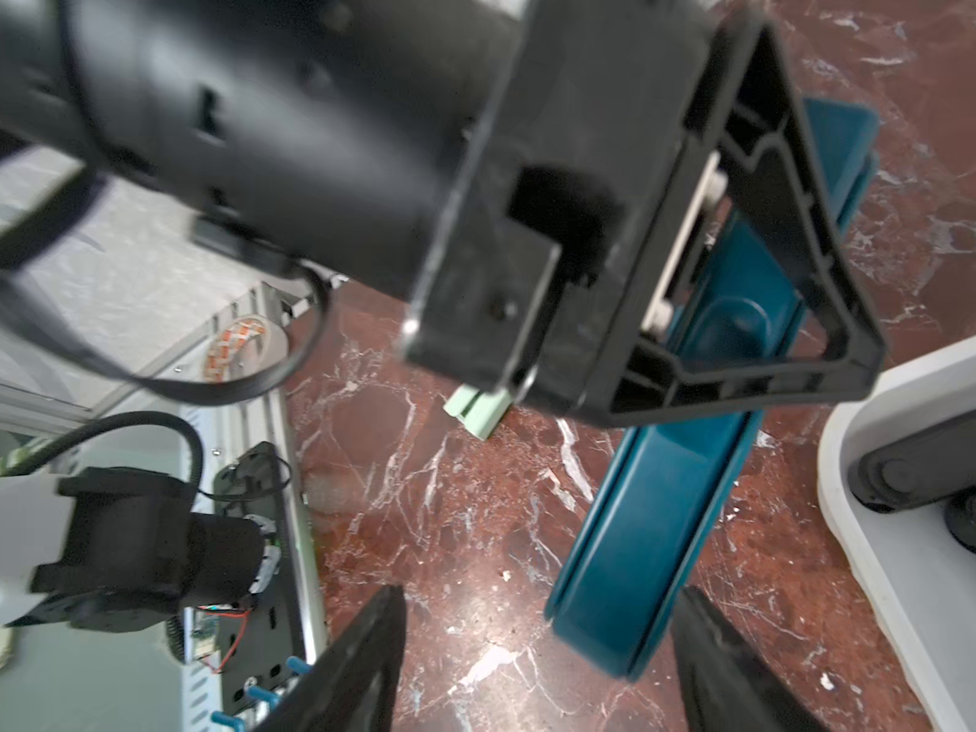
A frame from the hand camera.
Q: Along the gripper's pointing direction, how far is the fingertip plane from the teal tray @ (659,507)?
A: around 0.009 m
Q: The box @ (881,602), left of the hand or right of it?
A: right
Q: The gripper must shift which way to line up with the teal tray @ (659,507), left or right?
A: right
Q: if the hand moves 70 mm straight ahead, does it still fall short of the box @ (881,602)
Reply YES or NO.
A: NO
